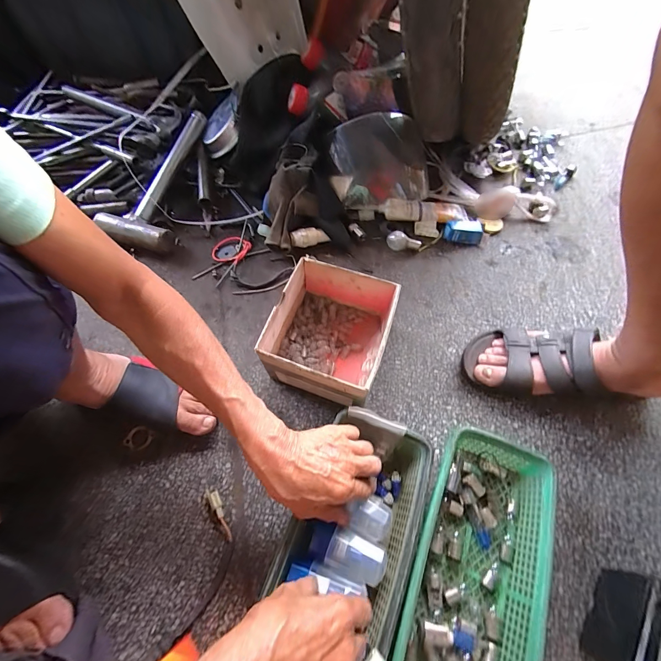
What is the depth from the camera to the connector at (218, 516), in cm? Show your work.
Opposite edges: (211, 490), (228, 542)
Actual size across the view ≈ 6.8 cm
Apparent size = √((228 - 211)² + (542 - 490)²) = 55 px
Focal length ≈ 320 px
Distance from the camera = focal length × actual size / apparent size = 320 × 6.8 / 55 = 39.6 cm
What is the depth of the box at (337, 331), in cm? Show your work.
Opposite edges: (347, 268), (303, 391)
Actual size across the view ≈ 18.6 cm
Apparent size = √((347 - 303)² + (391 - 268)²) = 131 px
Distance from the camera = focal length × actual size / apparent size = 320 × 18.6 / 131 = 45.4 cm
